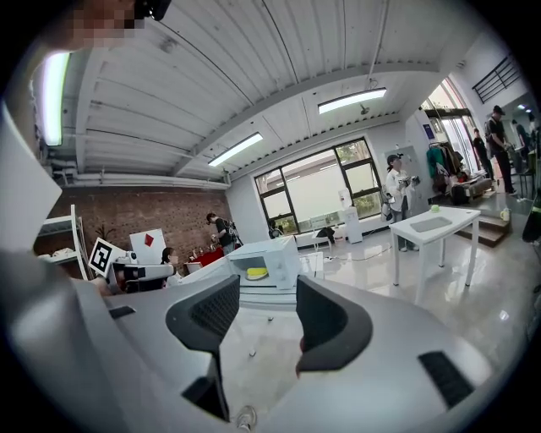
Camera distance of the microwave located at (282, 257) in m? 0.66
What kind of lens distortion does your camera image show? Strong fisheye distortion, with dark corners
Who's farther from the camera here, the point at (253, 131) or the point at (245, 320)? point at (253, 131)
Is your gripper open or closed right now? My gripper is open, with a clear gap between its two jaws.
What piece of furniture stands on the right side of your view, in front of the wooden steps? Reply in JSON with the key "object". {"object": "white table"}
